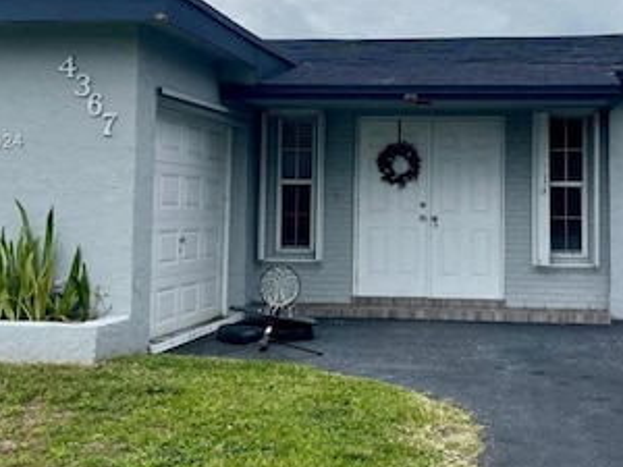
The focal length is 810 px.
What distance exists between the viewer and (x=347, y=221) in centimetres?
912

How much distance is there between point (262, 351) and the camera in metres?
7.19

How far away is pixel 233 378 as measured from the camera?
5.77 meters

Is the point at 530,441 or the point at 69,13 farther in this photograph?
the point at 69,13

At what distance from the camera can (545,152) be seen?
27.9 feet

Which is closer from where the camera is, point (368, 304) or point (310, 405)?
point (310, 405)

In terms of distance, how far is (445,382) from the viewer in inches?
234

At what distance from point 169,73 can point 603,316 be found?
5066 mm

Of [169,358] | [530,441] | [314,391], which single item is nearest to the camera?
[530,441]

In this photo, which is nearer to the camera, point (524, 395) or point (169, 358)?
point (524, 395)

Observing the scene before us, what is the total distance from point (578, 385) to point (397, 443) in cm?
207

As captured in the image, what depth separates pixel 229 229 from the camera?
8.93 m

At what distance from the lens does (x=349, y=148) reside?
912 cm

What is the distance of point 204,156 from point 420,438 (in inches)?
176

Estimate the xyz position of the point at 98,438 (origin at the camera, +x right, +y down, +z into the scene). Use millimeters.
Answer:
(-1074, 1040, 4463)

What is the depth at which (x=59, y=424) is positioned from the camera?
4.76 m

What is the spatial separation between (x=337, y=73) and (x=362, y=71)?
0.28m

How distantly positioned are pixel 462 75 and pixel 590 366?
3444mm

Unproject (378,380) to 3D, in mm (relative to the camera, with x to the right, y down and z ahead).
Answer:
(502, 1058, 5975)

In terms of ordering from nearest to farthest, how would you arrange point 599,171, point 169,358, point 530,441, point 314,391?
1. point 530,441
2. point 314,391
3. point 169,358
4. point 599,171

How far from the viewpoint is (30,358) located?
6.36 m

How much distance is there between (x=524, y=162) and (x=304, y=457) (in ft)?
18.0

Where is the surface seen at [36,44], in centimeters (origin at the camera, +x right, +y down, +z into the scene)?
(-224, -156, 680)
